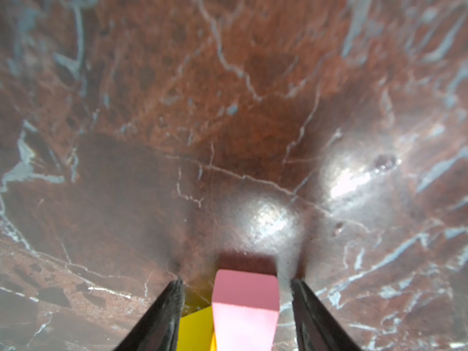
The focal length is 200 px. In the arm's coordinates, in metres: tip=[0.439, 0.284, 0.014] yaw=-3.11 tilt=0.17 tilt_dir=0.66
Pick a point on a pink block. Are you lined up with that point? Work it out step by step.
Pink block: at (245, 300)
Going straight down, the gripper lands at: (238, 287)
Error right in the image ≈ 0.003 m
Error up in the image ≈ 0.010 m (measured parallel to the ground, though from here the point appears below the landing spot)
Image right, in the arm's axes = (cos(yaw), sin(yaw)) = (cos(-3.11), sin(-3.11)) = (-1.000, -0.032)
Image up, in the arm's axes = (-sin(yaw), cos(yaw)) = (0.032, -1.000)
Move = error right × image right + error up × image up = 0.003 × (-1.000, -0.032) + 0.010 × (0.032, -1.000) = (-0.003, -0.010) m
Goal = tip + move = (0.439, 0.284) + (-0.003, -0.010) = (0.436, 0.274) m
Length of the move = √((-0.003)² + (-0.010)²) = 0.010 m
Lined up (within 0.02 m)? 0.010 < 0.02, so yes
